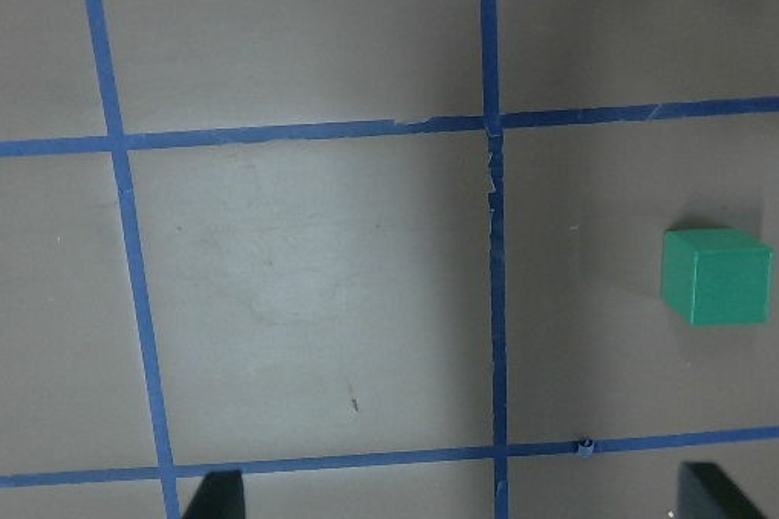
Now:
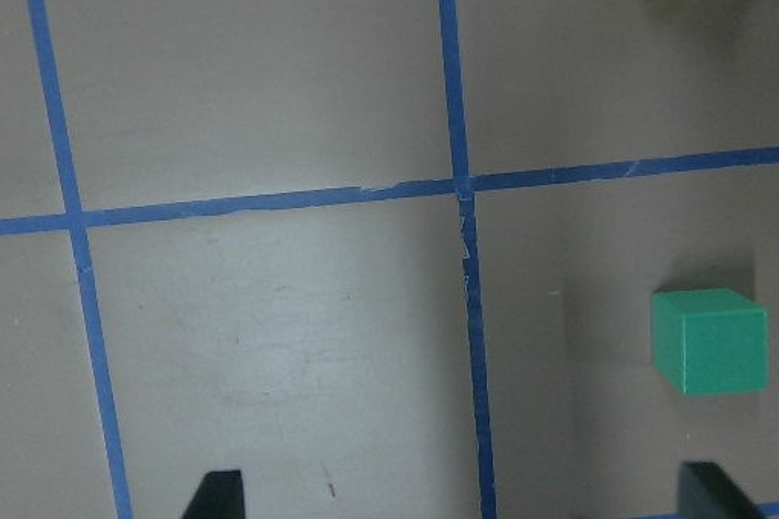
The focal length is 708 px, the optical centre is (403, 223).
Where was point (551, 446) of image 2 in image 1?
[561, 370]
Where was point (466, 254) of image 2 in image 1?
[491, 189]
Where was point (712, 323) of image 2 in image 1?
[722, 260]
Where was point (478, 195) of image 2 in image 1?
[506, 132]
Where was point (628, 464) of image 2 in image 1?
[631, 389]
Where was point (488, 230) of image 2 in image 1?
[515, 166]
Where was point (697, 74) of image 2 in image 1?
[723, 22]
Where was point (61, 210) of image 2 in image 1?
[104, 132]
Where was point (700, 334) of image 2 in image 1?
[710, 270]
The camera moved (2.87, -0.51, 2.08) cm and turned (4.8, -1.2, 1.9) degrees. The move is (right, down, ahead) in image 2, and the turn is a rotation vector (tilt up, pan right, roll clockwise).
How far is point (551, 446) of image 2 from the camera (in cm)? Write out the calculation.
In image 1: (561, 370)
Lens distortion: small
Corrected for the turn = (561, 370) rotated by (-4.8, 1.2, -1.9) degrees = (586, 428)
Disparity in x = 586 - 551 = 35 px
Pixels from centre = 586 - 403 = 183 px
Depth = (focal length * move right - pixels from centre * move ahead) / disparity = (708 * 2.87 - 183 * 2.08) / 35 = (2031.96 - 380.64) / 35 = 1651.32 / 35 = 47.2 cm
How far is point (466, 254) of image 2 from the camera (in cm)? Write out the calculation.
In image 1: (491, 189)
Lens distortion: small
Corrected for the turn = (491, 189) rotated by (-4.8, 1.2, -1.9) degrees = (506, 245)
Disparity in x = 506 - 466 = 40 px
Pixels from centre = 506 - 403 = 103 px
Depth = (focal length * move right - pixels from centre * move ahead) / disparity = (708 * 2.87 - 103 * 2.08) / 40 = (2031.96 - 214.24) / 40 = 1817.72 / 40 = 45.4 cm
